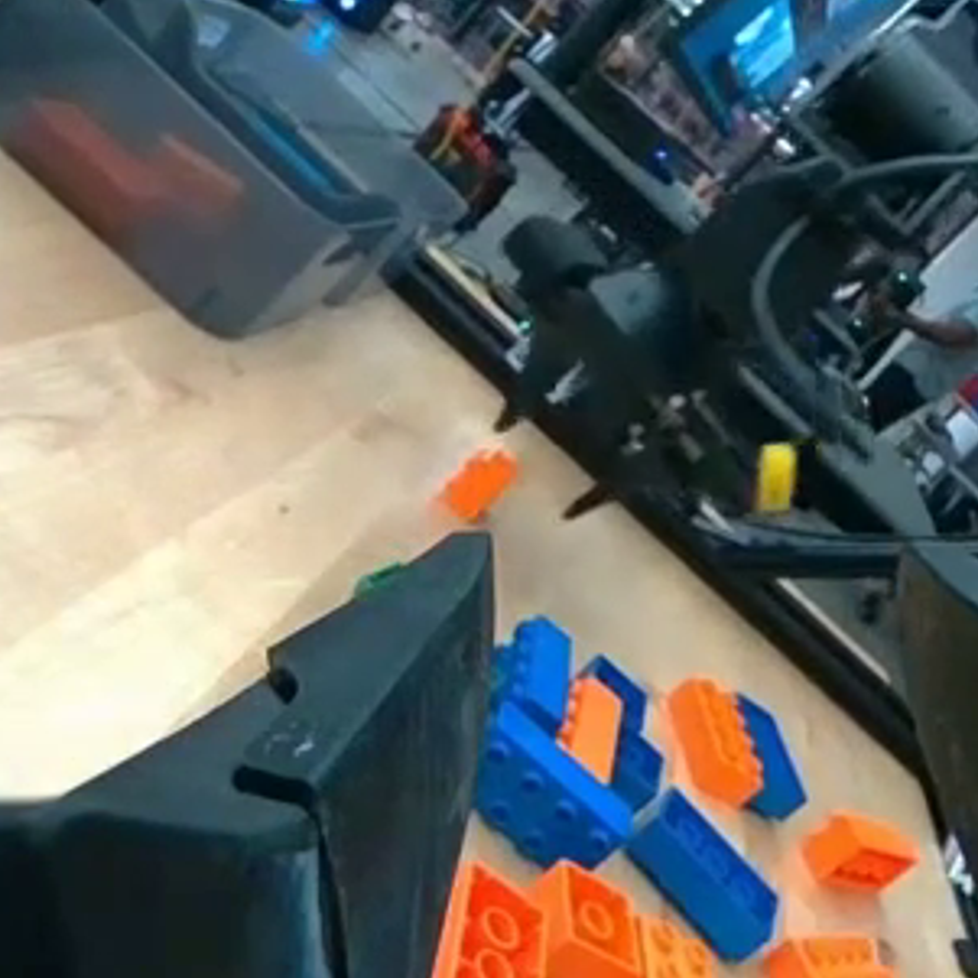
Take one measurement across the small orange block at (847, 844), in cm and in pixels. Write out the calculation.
Real size ≈ 5.0 cm
Edge pixels: (825, 822), (889, 886)
Size in pixels = sqrt((889 - 825)^2 + (886 - 822)^2) = 91 px
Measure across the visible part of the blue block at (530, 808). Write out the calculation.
Real size ≈ 3.6 cm
Edge pixels: (504, 838), (574, 761)
Size in pixels = sqrt((574 - 504)^2 + (838 - 761)^2) = 104 px
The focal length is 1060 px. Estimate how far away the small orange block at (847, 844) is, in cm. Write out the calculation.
Distance = focal length * real size / size in pixels = 1060 * 5.0 / 91 = 58.2 cm
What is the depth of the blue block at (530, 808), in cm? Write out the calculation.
Distance = focal length * real size / size in pixels = 1060 * 3.6 / 104 = 36.7 cm
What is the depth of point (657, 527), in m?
0.78
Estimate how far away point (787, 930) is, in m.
0.48
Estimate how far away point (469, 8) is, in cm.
456.0
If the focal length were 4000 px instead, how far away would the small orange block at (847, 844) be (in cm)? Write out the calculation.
Distance = focal length * real size / size in pixels = 4000 * 5.0 / 91 = 219.8 cm
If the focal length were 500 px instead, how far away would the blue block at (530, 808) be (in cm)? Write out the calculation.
Distance = focal length * real size / size in pixels = 500 * 3.6 / 104 = 17.3 cm
